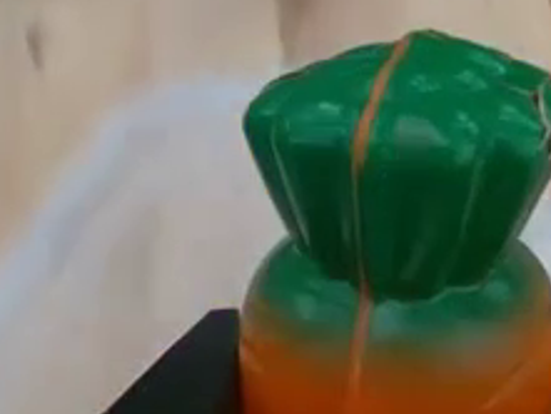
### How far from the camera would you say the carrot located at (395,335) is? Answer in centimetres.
Approximately 8.1 centimetres.

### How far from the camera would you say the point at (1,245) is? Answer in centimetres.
Approximately 25.8 centimetres.

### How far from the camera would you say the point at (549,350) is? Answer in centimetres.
Approximately 8.5 centimetres.

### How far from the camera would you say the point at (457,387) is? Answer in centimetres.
Approximately 8.0 centimetres.

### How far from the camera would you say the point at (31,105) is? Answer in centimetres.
Approximately 28.6 centimetres.

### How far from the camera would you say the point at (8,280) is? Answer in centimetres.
Approximately 25.1 centimetres.

